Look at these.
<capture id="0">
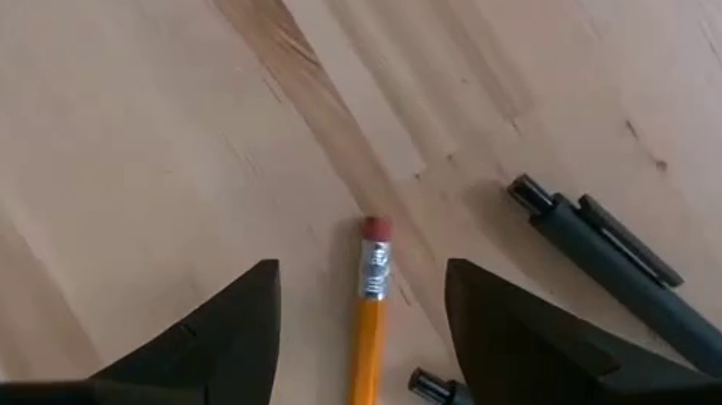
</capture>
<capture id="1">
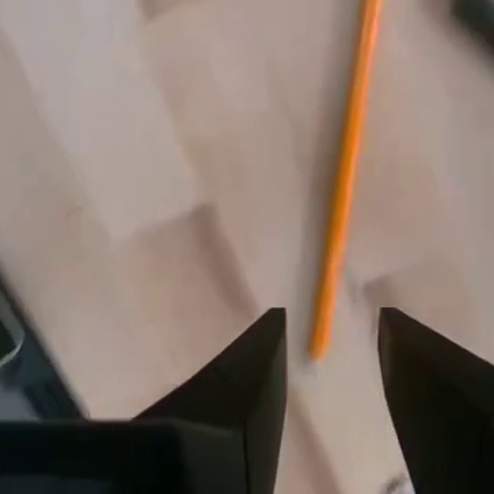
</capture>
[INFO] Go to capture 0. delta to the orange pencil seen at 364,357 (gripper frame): left by 0.001 m, down by 0.024 m and forward by 0.002 m
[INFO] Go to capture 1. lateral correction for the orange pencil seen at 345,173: right by 0.007 m
